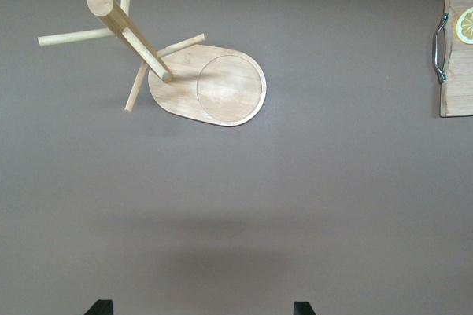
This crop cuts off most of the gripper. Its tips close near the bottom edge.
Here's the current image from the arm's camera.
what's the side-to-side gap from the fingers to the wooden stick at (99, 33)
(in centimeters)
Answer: Left: 12.8 cm
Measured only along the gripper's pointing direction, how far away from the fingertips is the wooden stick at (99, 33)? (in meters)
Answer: 0.191 m
